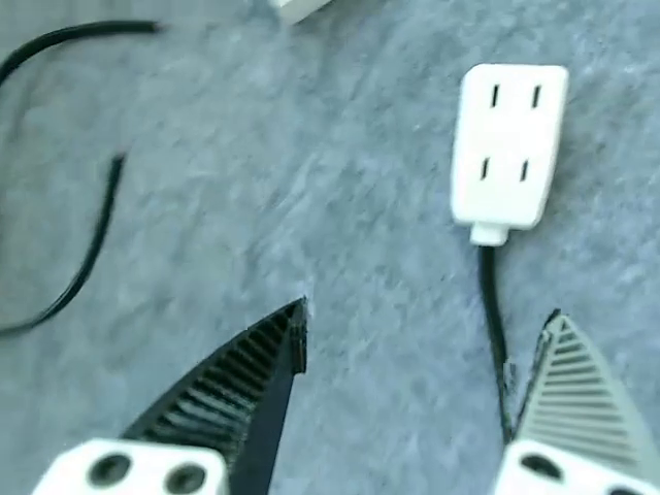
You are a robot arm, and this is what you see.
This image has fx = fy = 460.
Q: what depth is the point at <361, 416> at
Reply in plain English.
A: The point at <361, 416> sits 0.189 meters from the camera.
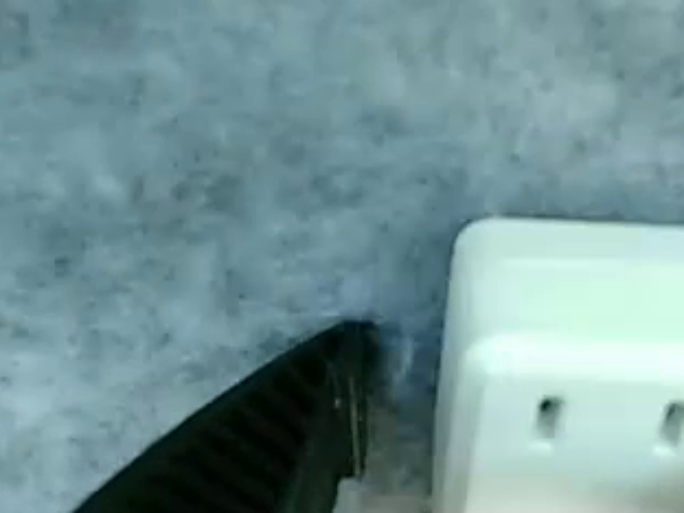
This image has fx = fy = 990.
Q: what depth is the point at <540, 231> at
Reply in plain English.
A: The point at <540, 231> sits 0.099 meters from the camera.
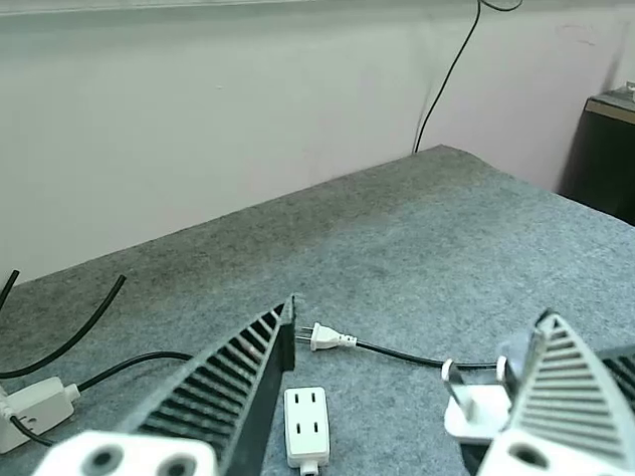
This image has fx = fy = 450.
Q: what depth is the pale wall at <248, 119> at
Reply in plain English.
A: The pale wall at <248, 119> sits 0.588 meters from the camera.
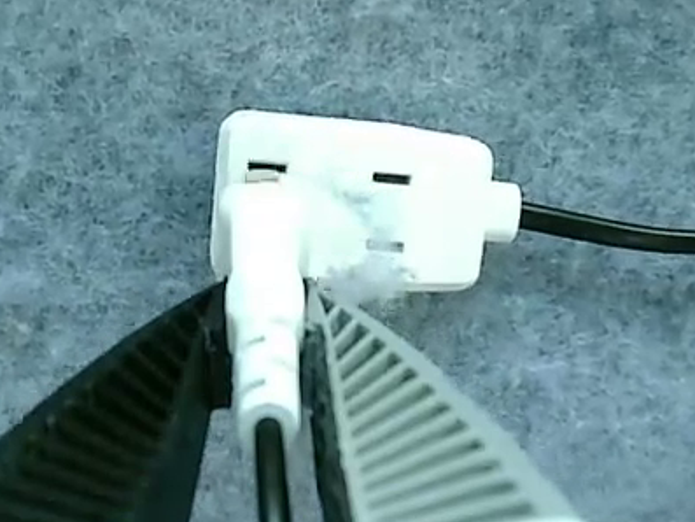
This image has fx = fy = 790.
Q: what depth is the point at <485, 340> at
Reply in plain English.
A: The point at <485, 340> sits 0.167 meters from the camera.
